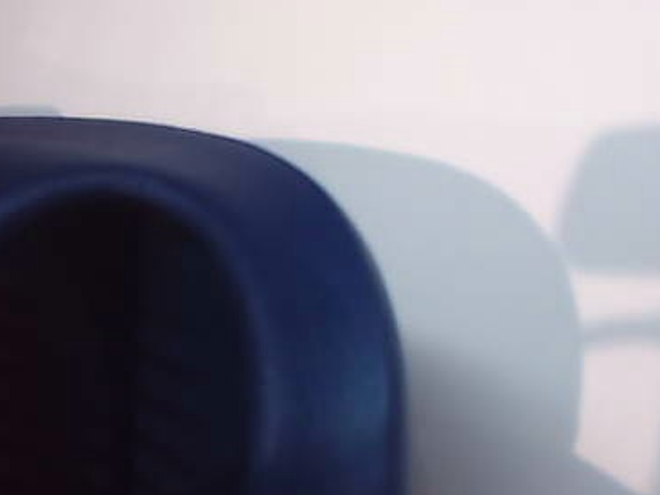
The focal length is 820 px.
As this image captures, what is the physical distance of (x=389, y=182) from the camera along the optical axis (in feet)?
0.56

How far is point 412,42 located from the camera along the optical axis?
172mm

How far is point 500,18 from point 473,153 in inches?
1.09

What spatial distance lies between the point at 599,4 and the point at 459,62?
0.100ft

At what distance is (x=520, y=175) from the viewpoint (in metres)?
0.15

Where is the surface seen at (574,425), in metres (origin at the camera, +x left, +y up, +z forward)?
(-0.041, -0.030, 0.137)

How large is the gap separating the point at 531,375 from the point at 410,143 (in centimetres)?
5.4

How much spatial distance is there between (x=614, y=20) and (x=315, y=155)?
0.07 m

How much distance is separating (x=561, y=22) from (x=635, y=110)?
0.02 m

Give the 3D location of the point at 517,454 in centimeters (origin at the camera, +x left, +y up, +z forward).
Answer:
(-3.3, -3.6, 14.3)

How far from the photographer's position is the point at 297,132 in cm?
18.8

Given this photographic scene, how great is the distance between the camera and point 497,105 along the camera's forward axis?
0.16 m

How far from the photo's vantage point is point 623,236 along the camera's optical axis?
13.6cm

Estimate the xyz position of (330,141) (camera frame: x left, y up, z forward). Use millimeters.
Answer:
(0, 24, 181)

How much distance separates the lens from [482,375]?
0.493ft

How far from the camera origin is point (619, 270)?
0.14 m

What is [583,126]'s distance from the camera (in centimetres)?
14.4
